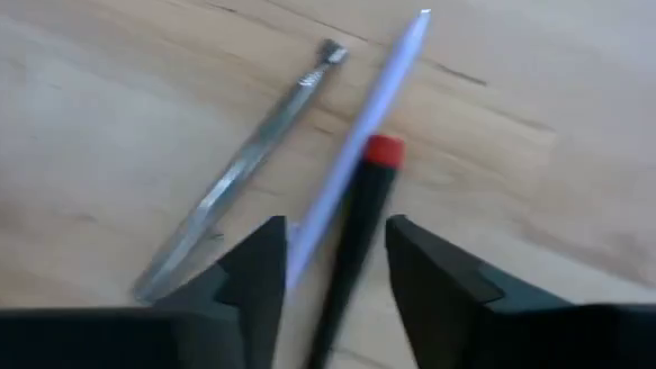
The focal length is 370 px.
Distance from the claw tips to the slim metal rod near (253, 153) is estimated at 0.055 m.
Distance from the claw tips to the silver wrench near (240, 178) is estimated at 0.055 m.
